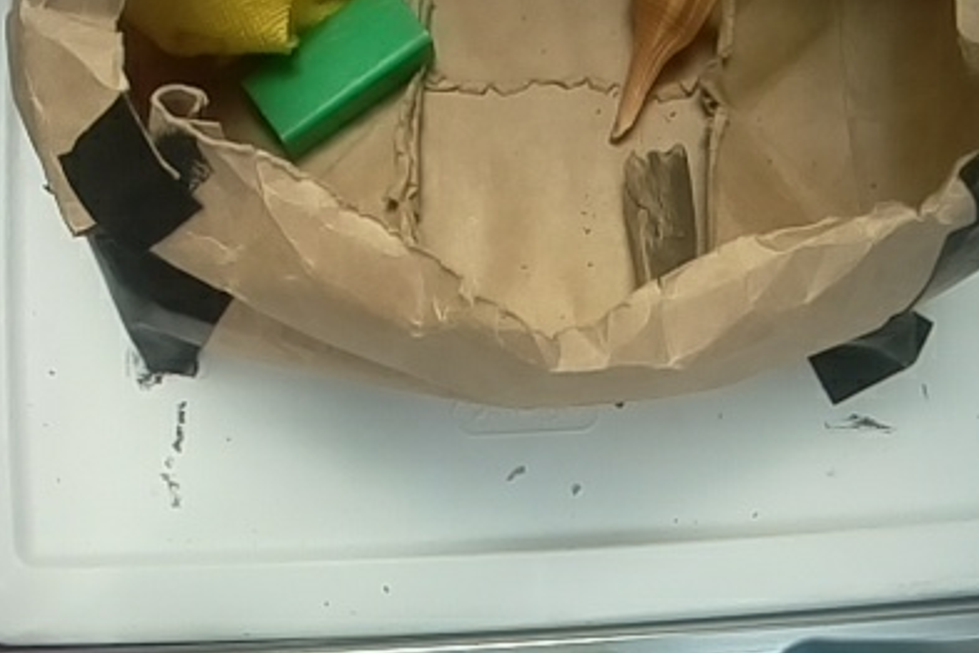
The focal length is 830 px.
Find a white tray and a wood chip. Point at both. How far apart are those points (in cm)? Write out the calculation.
White tray: at (536, 519), depth ≈ 28.2 cm
Wood chip: at (663, 215), depth ≈ 27.4 cm
Difference across the image ≈ 11.1 cm
Depth difference = 28.2 - 27.4 = 0.8 cm
Distance = sqrt(difference across the image^2 + depth difference^2) = sqrt(11.1^2 + 0.8^2) = 11.1 cm
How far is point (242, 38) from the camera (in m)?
0.257
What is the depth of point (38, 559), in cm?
28.7
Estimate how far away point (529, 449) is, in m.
0.284
